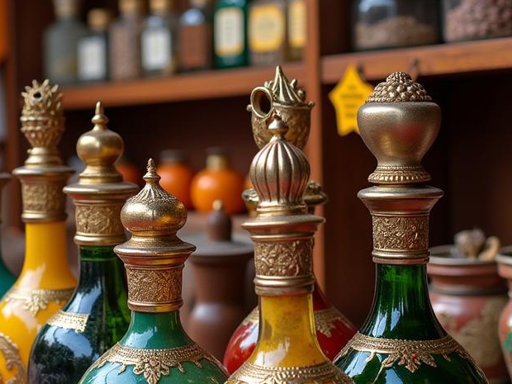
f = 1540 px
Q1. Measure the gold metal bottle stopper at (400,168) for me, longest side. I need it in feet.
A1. 0.3

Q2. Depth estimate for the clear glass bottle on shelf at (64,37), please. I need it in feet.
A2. 7.1

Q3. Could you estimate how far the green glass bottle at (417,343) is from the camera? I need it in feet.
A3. 2.6

